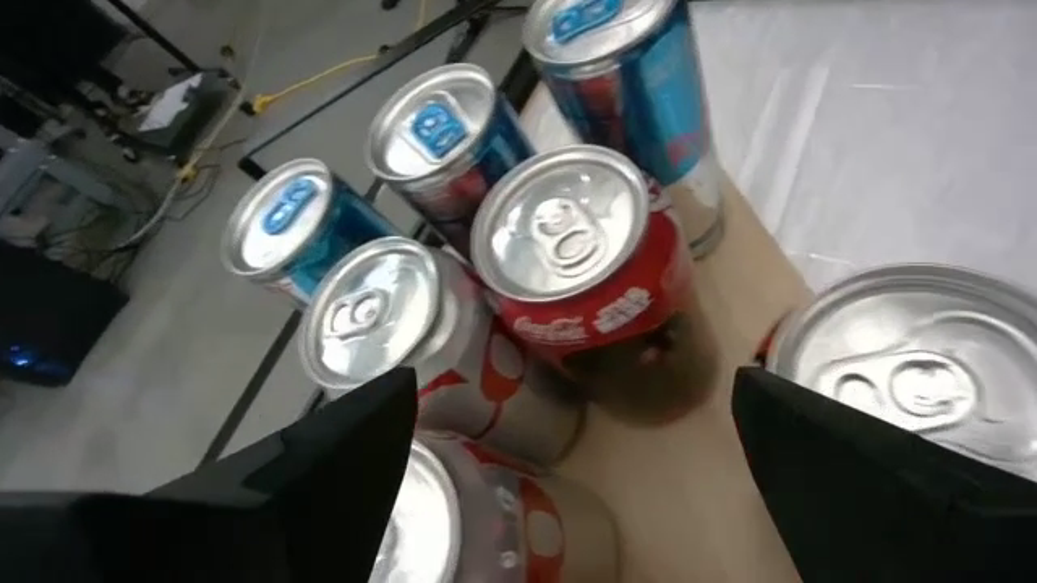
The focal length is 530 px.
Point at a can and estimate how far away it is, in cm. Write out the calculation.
Pixel: (448, 143)
Endpoints: (407, 200), (501, 99)
Apparent span = √((501 - 407)² + (200 - 99)²) = 138 px
Actual span ≈ 4.6 cm
Depth = focal length · actual span / apparent span = 530 · 4.6 / 138 = 17.7 cm
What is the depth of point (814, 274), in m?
0.27
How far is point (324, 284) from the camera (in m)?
0.18
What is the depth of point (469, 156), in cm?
16.7
